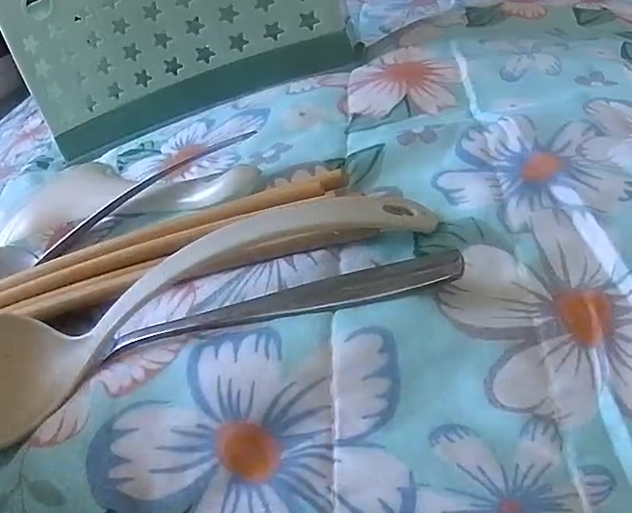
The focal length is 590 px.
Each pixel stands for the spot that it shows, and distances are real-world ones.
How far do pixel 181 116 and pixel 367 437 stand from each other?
0.754 feet

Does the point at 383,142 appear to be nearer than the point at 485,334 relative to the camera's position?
No

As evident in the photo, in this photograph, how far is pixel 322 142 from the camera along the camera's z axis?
22.9 cm

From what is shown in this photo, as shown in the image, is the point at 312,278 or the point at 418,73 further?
the point at 418,73

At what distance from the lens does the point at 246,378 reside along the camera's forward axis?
0.141 m

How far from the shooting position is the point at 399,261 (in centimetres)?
16.4

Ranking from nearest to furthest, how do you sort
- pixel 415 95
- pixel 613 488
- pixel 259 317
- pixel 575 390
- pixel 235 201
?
pixel 613 488, pixel 575 390, pixel 259 317, pixel 235 201, pixel 415 95

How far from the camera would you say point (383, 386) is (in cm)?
13.2

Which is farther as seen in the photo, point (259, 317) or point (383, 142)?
point (383, 142)

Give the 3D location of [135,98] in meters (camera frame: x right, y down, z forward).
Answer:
(-0.102, -0.091, 0.314)

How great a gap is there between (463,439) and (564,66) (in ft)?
0.659

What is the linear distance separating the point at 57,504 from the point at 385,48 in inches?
10.14

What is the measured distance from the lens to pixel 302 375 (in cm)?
13.8

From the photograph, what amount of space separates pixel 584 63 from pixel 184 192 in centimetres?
18.6

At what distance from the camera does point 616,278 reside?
143mm

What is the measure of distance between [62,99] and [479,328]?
0.282 m

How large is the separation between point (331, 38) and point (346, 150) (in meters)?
0.100

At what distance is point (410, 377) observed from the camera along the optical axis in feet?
0.434

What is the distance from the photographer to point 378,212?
6.55 inches

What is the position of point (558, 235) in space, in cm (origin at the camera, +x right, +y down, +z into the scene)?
(6.8, -0.8, 15.9)

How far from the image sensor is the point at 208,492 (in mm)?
122

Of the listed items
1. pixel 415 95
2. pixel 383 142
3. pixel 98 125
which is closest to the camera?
pixel 383 142

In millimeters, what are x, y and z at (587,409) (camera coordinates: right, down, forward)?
(59, 32, 117)
